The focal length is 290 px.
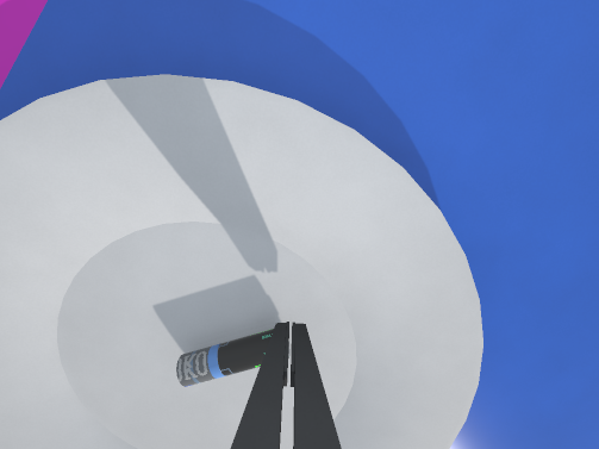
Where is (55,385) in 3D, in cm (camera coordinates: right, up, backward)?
(-12.3, -8.1, -14.6)

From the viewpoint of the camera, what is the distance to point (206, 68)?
10.9cm

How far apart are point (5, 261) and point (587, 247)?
0.252 meters

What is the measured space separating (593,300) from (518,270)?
4.2 cm

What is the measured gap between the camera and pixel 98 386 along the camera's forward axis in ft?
0.485

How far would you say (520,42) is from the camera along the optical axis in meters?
0.106

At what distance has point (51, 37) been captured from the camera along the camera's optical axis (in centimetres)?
10.6

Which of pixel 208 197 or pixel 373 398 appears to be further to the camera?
pixel 373 398

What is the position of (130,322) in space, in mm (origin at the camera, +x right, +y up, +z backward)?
(-80, -46, -137)

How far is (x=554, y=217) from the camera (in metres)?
0.126

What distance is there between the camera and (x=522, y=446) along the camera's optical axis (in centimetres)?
16.5

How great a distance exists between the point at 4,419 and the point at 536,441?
0.283 metres

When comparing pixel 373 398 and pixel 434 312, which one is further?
pixel 373 398

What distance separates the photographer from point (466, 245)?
130mm

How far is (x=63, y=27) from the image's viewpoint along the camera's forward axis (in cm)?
10.5

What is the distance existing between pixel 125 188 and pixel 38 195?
1.29 inches
